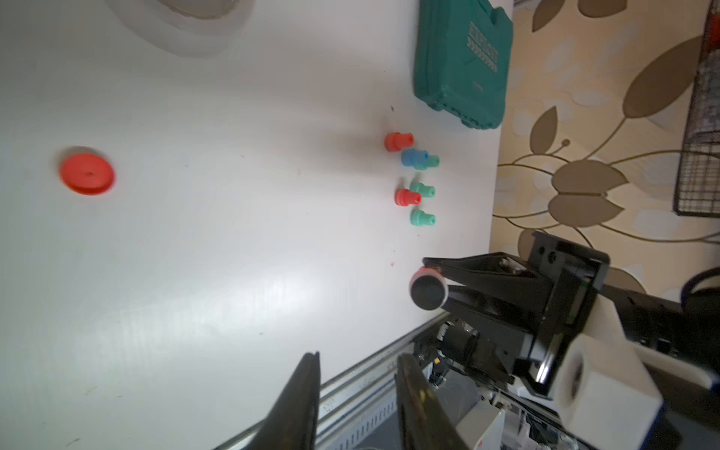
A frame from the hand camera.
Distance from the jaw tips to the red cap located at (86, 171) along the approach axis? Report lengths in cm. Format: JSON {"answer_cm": 10.8}
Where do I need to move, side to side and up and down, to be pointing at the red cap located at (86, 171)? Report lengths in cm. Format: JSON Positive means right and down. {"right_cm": -18.9, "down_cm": -4.1}
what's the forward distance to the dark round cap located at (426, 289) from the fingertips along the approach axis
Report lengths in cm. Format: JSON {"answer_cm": 8.0}
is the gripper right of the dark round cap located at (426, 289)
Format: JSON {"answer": false}
